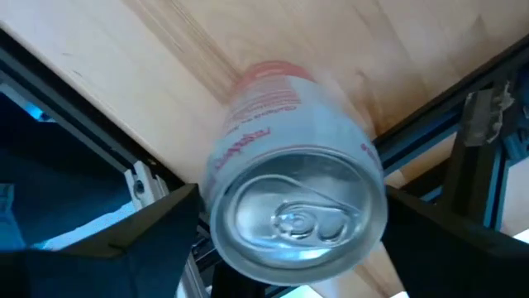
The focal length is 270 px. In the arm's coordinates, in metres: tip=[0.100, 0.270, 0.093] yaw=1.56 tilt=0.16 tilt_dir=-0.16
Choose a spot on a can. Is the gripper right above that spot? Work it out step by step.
Can: at (293, 193)
Spot straight below the gripper: (290, 193)
Offset right in the image ≈ -0.001 m
Offset up in the image ≈ 0.015 m
Image right, in the arm's axes = (cos(yaw), sin(yaw)) = (cos(1.56), sin(1.56)) = (0.011, 1.000)
Image up, in the arm's axes = (-sin(yaw), cos(yaw)) = (-1.000, 0.011)
Move = offset right · image right + offset up · image up = -0.001 · (0.011, 1.000) + 0.015 · (-1.000, 0.011) = (-0.015, -0.001) m
Target = tip + move = (0.100, 0.270) + (-0.015, -0.001) = (0.085, 0.269) m
Length of the move = √((-0.015)² + (-0.001)²) = 0.015 m
Lined up (within 0.02 m)? 0.015 < 0.02, so yes
